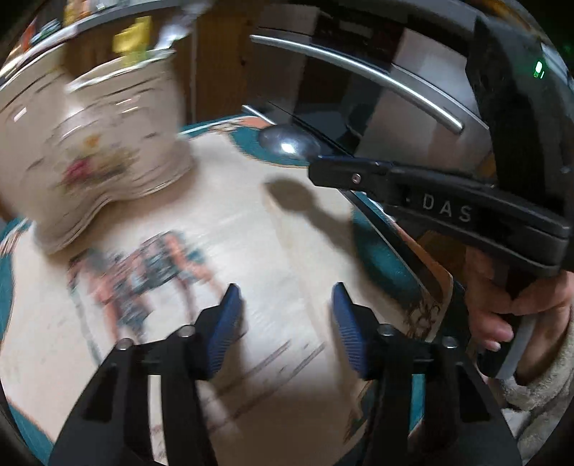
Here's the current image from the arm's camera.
<question>Seen from the camera, which is farther off, the spot at 347,54 or the spot at 122,327? Reply in plain English.</question>
<answer>The spot at 347,54 is the farther one.</answer>
<question>Seen from the camera, which is farther off, the spot at 354,401 or the spot at 354,229? Reply in plain English.</question>
<answer>The spot at 354,229 is the farther one.</answer>
<question>Seen from the camera, which is farther off, the spot at 342,228 or the spot at 421,338? Reply in plain English.</question>
<answer>The spot at 342,228 is the farther one.</answer>
